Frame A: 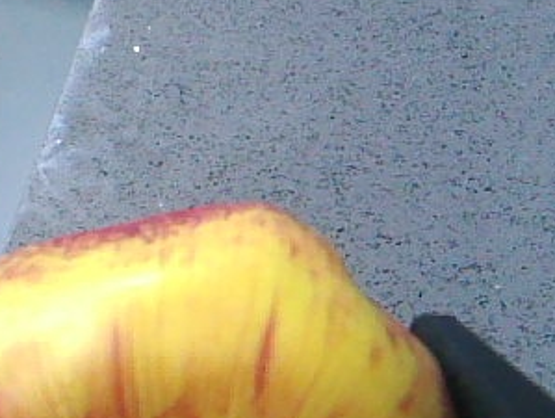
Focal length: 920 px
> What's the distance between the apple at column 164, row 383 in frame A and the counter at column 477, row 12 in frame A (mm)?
Roughly 575 mm
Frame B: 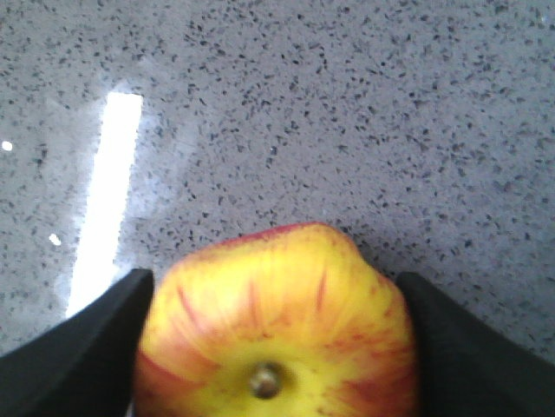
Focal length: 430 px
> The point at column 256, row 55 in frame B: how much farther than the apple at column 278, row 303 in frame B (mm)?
Roughly 77 mm
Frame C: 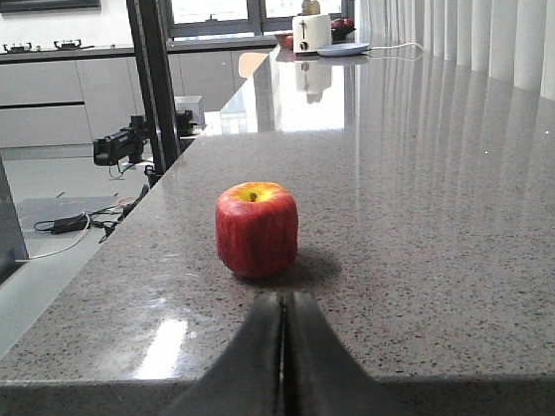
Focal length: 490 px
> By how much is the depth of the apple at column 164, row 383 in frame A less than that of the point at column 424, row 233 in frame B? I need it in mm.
58 mm
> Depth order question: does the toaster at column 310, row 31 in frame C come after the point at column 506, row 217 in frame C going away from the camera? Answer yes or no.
Yes
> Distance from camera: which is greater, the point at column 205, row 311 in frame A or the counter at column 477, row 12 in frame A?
The counter at column 477, row 12 in frame A
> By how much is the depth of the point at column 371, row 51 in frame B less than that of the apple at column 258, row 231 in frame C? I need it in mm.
186 mm
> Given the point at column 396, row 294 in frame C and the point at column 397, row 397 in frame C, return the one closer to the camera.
The point at column 397, row 397 in frame C
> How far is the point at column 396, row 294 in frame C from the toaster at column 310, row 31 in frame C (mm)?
Roughly 1979 mm
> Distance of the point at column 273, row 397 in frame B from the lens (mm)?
Roughly 86 mm
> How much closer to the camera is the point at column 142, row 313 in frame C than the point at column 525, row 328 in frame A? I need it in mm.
137 mm
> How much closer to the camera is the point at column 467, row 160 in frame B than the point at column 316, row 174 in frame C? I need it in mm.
463 mm
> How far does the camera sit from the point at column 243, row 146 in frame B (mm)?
Roughly 155 mm
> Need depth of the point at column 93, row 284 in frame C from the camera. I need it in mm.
Roughly 389 mm
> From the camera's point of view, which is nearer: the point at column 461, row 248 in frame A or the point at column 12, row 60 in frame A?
The point at column 461, row 248 in frame A
